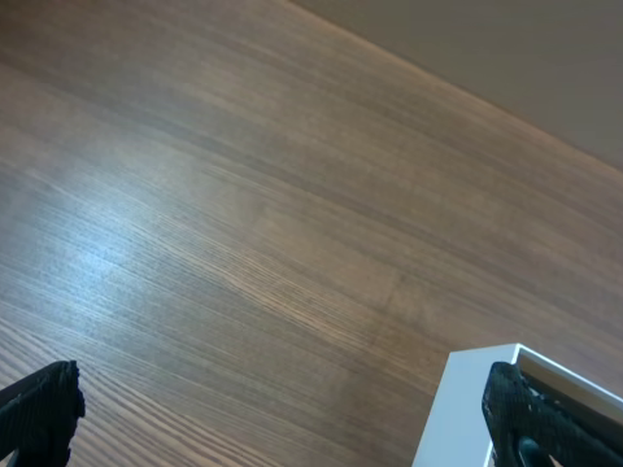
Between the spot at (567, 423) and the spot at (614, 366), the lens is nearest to the spot at (567, 423).
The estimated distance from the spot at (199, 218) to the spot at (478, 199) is 13.0 in.
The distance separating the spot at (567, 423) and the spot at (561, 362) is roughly 18.4 in.
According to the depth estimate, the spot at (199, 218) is 17.0 in from the camera.
